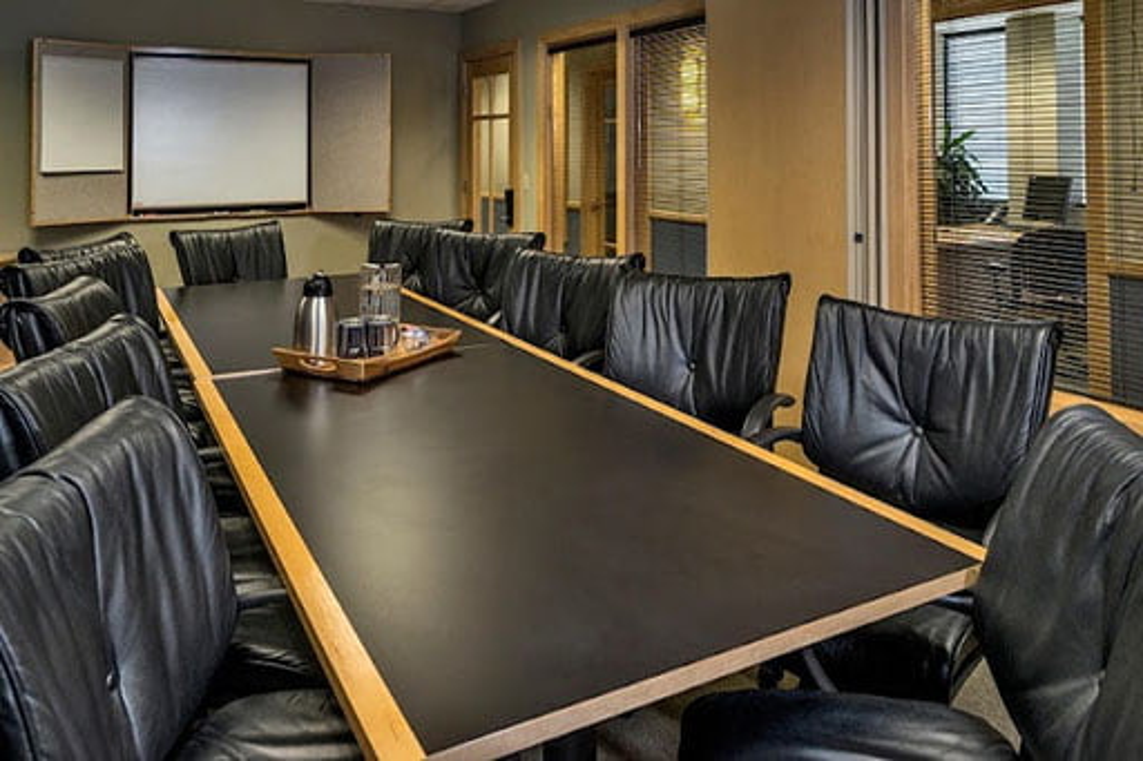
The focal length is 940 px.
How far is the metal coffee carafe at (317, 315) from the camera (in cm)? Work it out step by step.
Edges: (317, 272), (314, 357)
Real size ≈ 25.6 cm
Size in pixels = sqrt((317 - 314)^2 + (357 - 272)^2) = 85 px
Distance from the camera = focal length * real size / size in pixels = 940 * 25.6 / 85 = 283.1 cm
